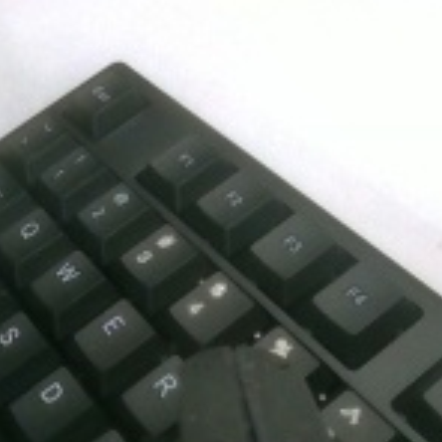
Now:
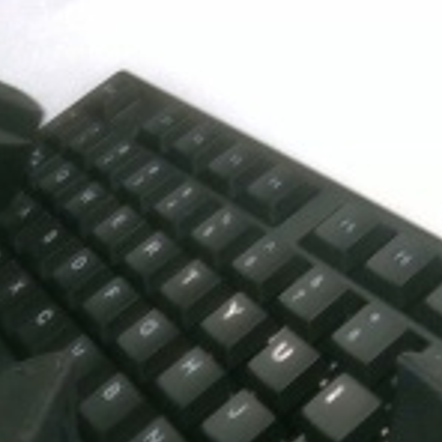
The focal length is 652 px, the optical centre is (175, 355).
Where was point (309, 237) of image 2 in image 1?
[414, 400]
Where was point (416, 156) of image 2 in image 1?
out of view
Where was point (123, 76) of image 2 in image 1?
[122, 72]
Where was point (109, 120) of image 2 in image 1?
[98, 142]
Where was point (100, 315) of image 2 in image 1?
out of view
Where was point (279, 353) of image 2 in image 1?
out of view
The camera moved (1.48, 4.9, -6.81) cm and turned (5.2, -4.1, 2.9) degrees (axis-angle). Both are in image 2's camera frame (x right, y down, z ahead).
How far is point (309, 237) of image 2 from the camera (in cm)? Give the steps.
Same point in image 1: (414, 400)
Lens distortion: small
Corrected for the turn = (414, 400) rotated by (-5.2, 4.1, -2.9) degrees = (475, 448)
Disparity in y = 448 - 237 = 211 px
Pixels from centre = 448 - 355 = 93 px
Depth = (focal length * move down - pixels from centre * move ahead) / disparity = (652 * 4.9 - 93 * (-6.81)) / 211 = (3194.8 - (-633.33)) / 211 = 3828.13 / 211 = 18.1 cm
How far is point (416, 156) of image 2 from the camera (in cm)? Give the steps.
Same point in image 1: out of view, so can't triangulate
Depth by eye ≈ 21.8 cm
